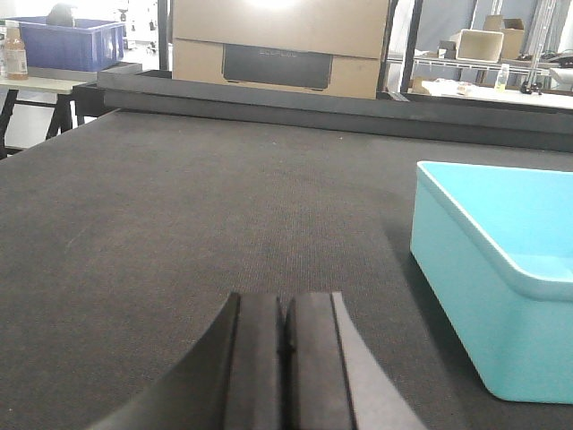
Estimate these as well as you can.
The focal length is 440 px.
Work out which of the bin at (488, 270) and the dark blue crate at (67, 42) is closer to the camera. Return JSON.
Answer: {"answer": "bin"}
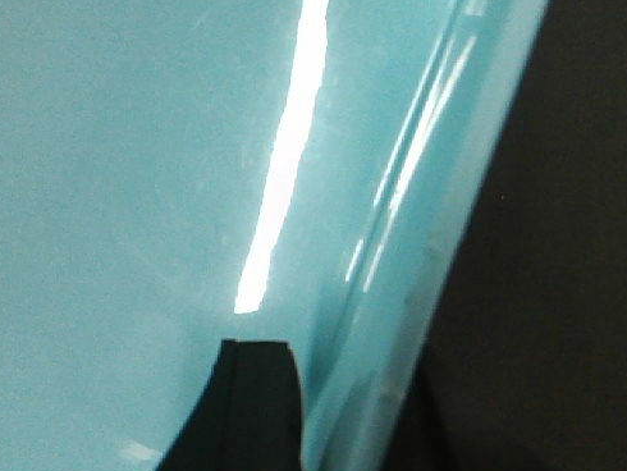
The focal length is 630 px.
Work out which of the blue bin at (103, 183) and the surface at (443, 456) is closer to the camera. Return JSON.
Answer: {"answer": "surface at (443, 456)"}
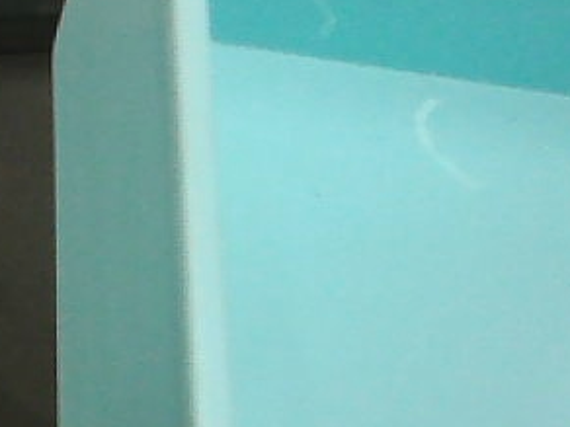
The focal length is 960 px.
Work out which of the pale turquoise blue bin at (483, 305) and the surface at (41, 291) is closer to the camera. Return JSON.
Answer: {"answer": "pale turquoise blue bin at (483, 305)"}
